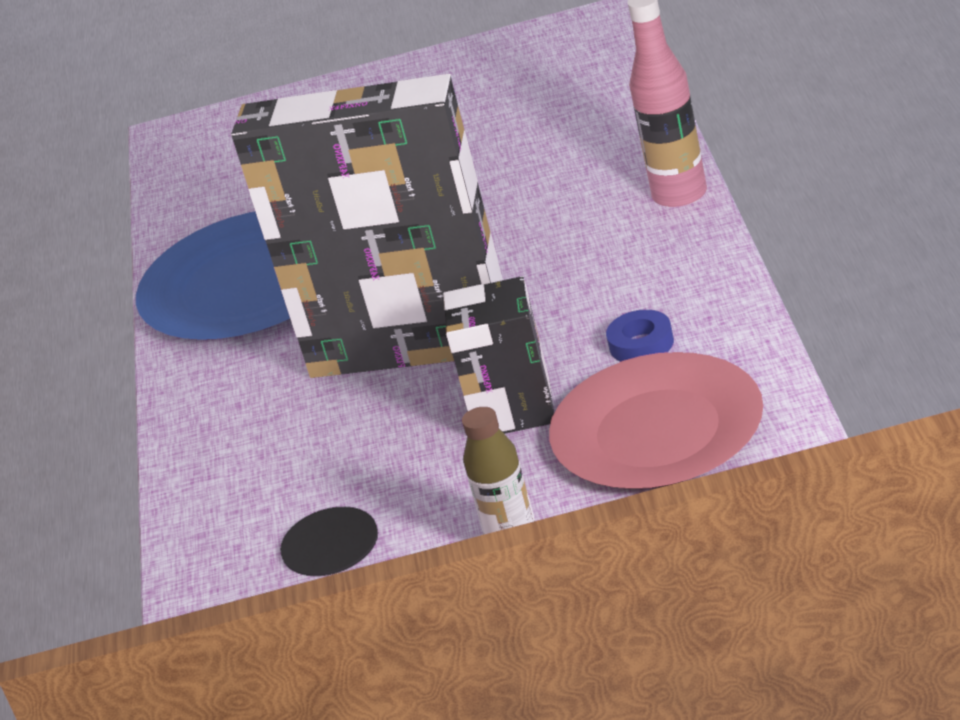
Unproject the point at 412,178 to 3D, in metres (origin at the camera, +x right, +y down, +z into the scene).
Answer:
(-0.063, -0.171, 2.089)

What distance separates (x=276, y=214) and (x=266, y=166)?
0.054 metres

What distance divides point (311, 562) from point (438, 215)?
356 millimetres

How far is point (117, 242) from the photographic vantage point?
12.598 ft

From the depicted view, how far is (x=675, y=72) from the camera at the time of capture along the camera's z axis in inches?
89.63

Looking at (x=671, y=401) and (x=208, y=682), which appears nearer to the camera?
(x=208, y=682)

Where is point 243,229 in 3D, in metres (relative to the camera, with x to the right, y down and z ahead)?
(-0.265, -0.146, 2.491)

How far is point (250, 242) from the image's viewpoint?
2.476m

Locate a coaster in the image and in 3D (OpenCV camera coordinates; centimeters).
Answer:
(329, 541), at (-13.7, 16.5, 202.1)

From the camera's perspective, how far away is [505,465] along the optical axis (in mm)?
1907

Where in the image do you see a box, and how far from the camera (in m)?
(499, 353), 2.046 m

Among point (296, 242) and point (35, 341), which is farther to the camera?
point (35, 341)

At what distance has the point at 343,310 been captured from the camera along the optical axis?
218.9 centimetres

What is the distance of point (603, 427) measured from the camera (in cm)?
206.9

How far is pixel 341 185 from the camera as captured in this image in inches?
82.72

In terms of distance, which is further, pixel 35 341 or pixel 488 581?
pixel 35 341

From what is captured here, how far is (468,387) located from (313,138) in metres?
0.274

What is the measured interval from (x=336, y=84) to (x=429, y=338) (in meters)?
0.647

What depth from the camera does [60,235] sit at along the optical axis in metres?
3.903
